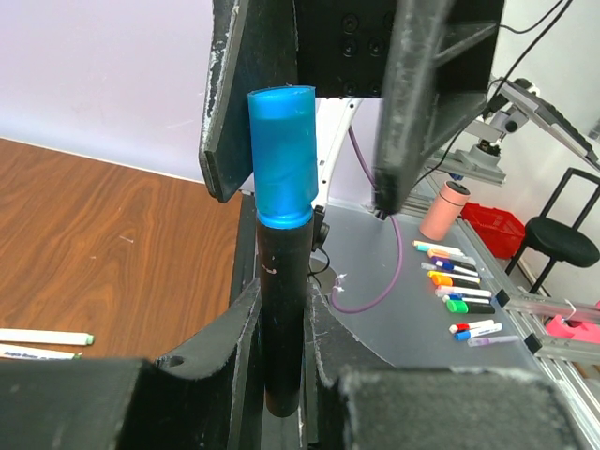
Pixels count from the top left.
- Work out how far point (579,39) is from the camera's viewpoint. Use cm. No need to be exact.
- roughly 215cm
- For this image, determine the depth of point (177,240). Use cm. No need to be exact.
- roughly 62cm
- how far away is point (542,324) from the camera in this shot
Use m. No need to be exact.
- roughly 0.74m
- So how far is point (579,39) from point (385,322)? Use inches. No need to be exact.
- roughly 98in
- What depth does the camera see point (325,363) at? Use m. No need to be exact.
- roughly 0.08m
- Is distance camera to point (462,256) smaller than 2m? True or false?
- true
